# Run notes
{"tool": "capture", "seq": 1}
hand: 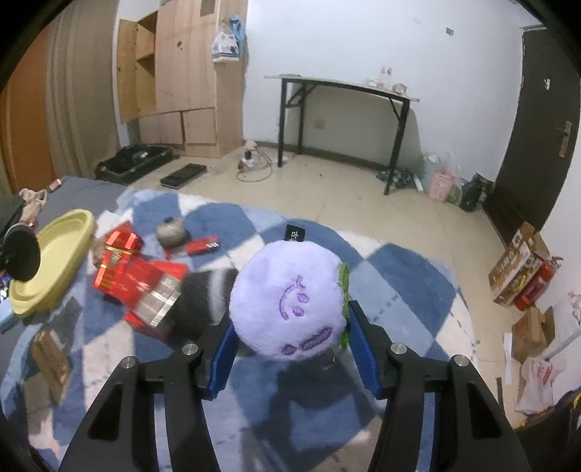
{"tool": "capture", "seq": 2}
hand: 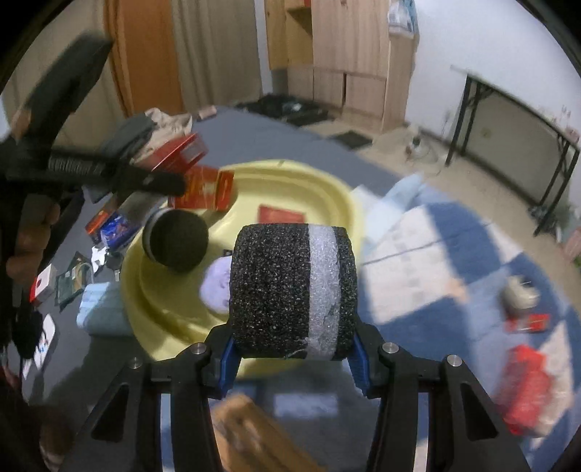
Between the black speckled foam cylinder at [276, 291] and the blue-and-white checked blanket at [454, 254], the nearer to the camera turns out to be the black speckled foam cylinder.
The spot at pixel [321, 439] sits 168 millimetres from the camera.
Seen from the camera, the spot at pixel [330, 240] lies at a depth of 100 millimetres.
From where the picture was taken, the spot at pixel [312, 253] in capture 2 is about 95 millimetres away.
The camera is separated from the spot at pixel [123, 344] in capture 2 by 225 millimetres.
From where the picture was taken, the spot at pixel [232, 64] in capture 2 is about 1495 millimetres away.
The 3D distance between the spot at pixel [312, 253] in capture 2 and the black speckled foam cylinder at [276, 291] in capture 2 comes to 22 millimetres.
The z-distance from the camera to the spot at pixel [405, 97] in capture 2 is 1451 millimetres.
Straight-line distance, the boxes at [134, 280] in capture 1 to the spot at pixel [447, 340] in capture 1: 350 millimetres.
